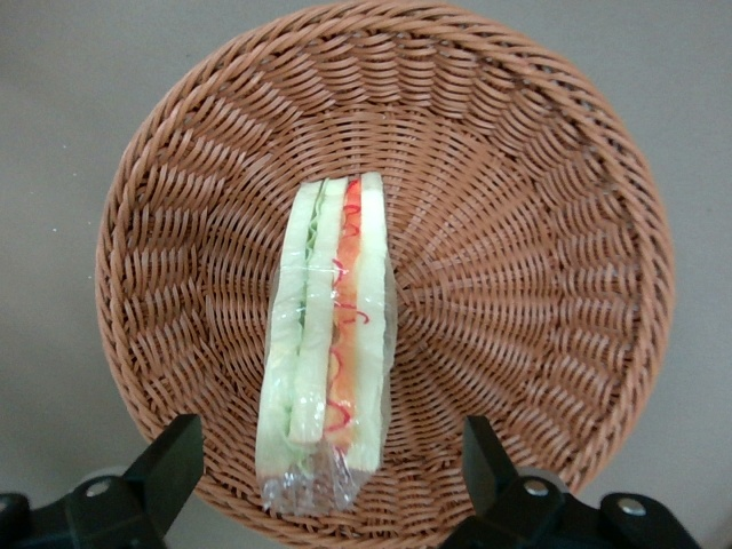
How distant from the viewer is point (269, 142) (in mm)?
253

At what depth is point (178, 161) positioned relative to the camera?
23.0cm

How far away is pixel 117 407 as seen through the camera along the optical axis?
0.991 ft

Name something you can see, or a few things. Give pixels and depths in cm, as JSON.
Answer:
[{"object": "sandwich", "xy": [326, 344], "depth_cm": 18.1}]

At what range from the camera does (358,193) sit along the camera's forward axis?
0.226 meters

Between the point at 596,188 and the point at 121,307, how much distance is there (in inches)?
9.92

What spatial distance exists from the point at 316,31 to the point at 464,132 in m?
0.097

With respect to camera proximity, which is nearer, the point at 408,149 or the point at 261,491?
the point at 261,491

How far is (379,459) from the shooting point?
0.545 ft

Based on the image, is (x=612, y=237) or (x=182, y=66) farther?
(x=182, y=66)

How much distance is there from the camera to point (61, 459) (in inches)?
12.26

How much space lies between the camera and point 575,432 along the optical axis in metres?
0.237

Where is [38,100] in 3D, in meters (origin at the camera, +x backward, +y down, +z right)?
(-0.268, -0.109, -0.201)

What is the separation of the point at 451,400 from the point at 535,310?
0.075 metres

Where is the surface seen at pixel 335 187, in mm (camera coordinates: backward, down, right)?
(-234, -49, -18)

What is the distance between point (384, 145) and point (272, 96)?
0.065m

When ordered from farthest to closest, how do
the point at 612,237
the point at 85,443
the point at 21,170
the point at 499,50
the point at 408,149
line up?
the point at 85,443
the point at 21,170
the point at 408,149
the point at 612,237
the point at 499,50

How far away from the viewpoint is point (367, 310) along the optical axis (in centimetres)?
19.1
